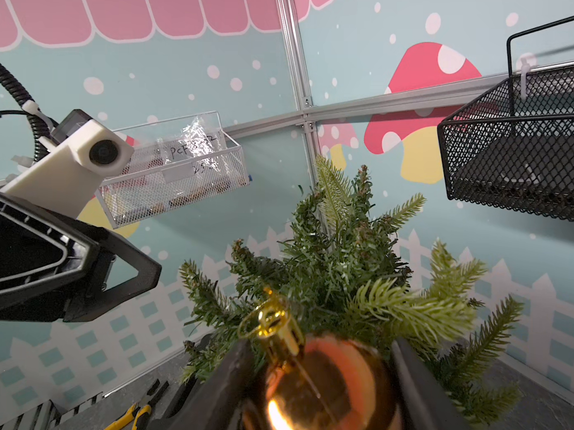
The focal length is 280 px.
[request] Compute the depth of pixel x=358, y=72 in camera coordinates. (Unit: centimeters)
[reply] 57.6
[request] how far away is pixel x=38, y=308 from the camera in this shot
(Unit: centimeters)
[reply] 20.3
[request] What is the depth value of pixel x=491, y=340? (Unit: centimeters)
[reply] 19.8
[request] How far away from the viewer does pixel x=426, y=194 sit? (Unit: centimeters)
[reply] 52.1
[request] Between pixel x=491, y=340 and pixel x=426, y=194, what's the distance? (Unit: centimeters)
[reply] 36.8
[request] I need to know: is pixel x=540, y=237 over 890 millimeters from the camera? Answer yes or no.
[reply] No.
